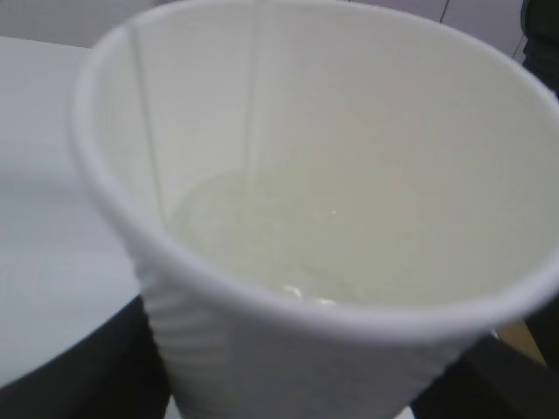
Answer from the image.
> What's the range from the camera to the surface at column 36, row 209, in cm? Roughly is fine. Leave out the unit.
28
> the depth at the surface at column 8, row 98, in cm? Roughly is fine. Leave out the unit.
39
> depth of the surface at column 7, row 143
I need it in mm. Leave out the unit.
329
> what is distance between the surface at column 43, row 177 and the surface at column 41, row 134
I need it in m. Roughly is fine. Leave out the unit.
0.06
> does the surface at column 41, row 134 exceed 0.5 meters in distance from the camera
No.
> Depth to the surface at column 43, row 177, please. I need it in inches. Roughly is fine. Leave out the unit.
12
